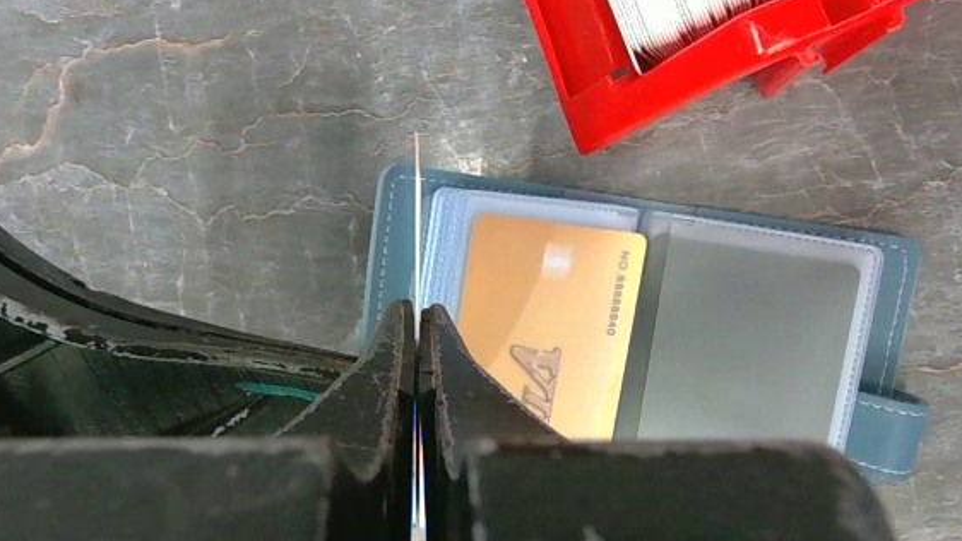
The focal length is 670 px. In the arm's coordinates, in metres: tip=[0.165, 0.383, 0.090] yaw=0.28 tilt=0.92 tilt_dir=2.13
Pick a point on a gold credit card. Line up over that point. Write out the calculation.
Gold credit card: pixel (550, 286)
Spot straight below the gripper: (460, 306)
Gap right in the image: about 0.023 m
Gap up in the image: about 0.005 m
Image right, in the arm's axes = (cos(yaw), sin(yaw)) = (cos(0.28), sin(0.28)) = (0.961, 0.276)
Image up, in the arm's axes = (-sin(yaw), cos(yaw)) = (-0.276, 0.961)
Move = gap right * image right + gap up * image up = 0.023 * (0.961, 0.276) + 0.005 * (-0.276, 0.961) = (0.021, 0.011) m
Goal = tip + move = (0.165, 0.383) + (0.021, 0.011) = (0.186, 0.394) m
Length of the move = sqrt(0.021^2 + 0.011^2) = 0.024 m
Already lined up (within 0.02 m)? 0.024 >= 0.02, so no
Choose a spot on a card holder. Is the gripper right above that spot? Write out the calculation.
Card holder: pixel (887, 418)
Spot straight below the gripper: (460, 306)
Gap right in the image: about 0.109 m
Gap up in the image: about -0.031 m
Image right, in the arm's axes = (cos(yaw), sin(yaw)) = (cos(0.28), sin(0.28)) = (0.961, 0.276)
Image up, in the arm's axes = (-sin(yaw), cos(yaw)) = (-0.276, 0.961)
Move = gap right * image right + gap up * image up = 0.109 * (0.961, 0.276) + (-0.031) * (-0.276, 0.961) = (0.113, 0.000) m
Goal = tip + move = (0.165, 0.383) + (0.113, 0.000) = (0.278, 0.383) m
Length of the move = sqrt(0.113^2 + 0.000^2) = 0.113 m
Lined up (within 0.02 m)? 0.113 >= 0.02, so no
